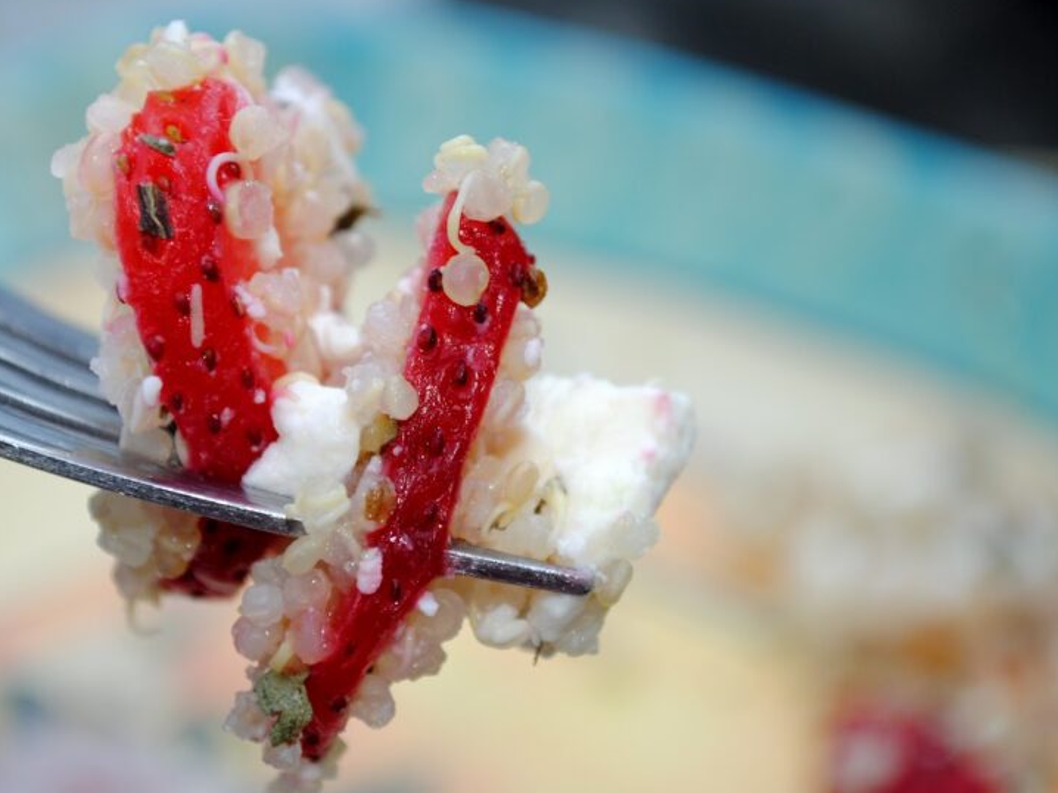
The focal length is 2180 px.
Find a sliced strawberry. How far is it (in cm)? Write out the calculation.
Location: (422, 463)
Edges: (319, 758), (504, 223)
Apparent span = sqrt((504 - 319)**2 + (758 - 223)**2) = 566 px
Real span ~ 3.4 cm
Depth = focal length * real span / apparent span = 2180 * 3.4 / 566 = 13.1 cm
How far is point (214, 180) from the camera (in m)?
0.129
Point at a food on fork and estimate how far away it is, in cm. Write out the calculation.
Location: (344, 391)
Edges: (139, 47), (495, 644)
Apparent span = sqrt((495 - 139)**2 + (644 - 47)**2) = 695 px
Real span ~ 4.2 cm
Depth = focal length * real span / apparent span = 2180 * 4.2 / 695 = 13.2 cm
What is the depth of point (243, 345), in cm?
13.3
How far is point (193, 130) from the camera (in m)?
0.129
